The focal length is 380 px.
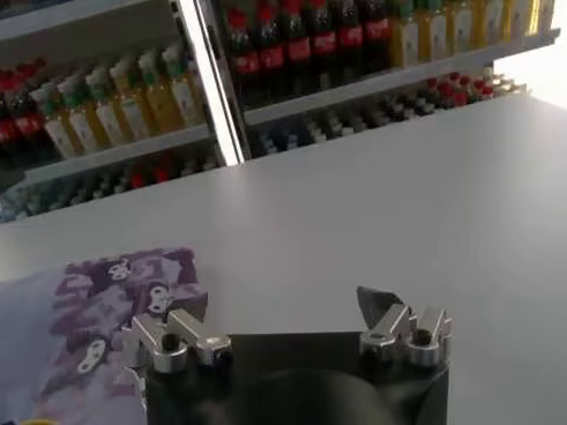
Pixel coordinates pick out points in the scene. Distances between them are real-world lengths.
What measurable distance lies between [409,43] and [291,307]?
955mm

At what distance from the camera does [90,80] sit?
0.983 m

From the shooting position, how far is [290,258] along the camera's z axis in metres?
0.344

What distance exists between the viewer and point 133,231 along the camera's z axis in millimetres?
457

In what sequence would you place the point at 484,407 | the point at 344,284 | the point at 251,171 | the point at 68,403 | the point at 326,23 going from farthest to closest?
the point at 326,23, the point at 251,171, the point at 344,284, the point at 68,403, the point at 484,407

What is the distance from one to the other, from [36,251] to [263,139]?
85.5 centimetres

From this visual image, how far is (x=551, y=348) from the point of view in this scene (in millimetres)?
222

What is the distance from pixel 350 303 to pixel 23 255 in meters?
0.419

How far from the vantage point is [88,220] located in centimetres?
51.4

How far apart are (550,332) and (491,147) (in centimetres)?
27.0

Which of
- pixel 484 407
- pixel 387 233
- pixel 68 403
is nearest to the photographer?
pixel 484 407

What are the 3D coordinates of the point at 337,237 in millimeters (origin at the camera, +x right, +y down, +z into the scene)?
(50, 23, 356)

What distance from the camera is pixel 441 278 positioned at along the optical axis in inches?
11.13

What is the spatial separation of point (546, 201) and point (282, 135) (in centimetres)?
97.3

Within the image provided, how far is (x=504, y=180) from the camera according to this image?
378 millimetres

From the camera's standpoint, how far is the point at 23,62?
1.217 meters

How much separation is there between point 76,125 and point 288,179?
2.659 feet

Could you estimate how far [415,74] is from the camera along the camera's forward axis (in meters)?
1.031

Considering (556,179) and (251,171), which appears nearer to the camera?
(556,179)

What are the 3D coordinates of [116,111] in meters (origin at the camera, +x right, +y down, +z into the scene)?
(-0.458, -0.276, 1.019)

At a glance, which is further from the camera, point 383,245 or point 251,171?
point 251,171

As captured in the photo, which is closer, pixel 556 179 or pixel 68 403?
pixel 68 403

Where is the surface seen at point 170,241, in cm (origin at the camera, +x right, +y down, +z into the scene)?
(-12.6, 3.3, 41.6)
